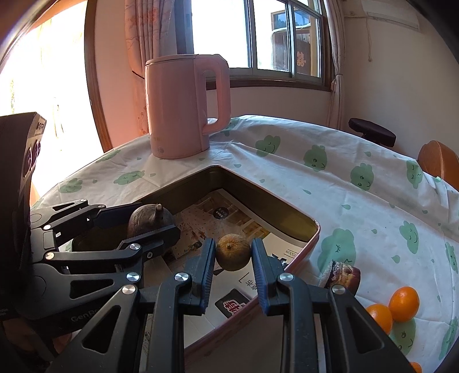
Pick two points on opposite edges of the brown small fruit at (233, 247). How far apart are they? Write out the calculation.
True span ~ 2.5 cm
Edges: (233, 233), (233, 270)
Span in pixels = 270 - 233 = 37 px
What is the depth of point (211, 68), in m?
0.254
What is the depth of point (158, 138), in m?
0.327
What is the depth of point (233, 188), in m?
0.214
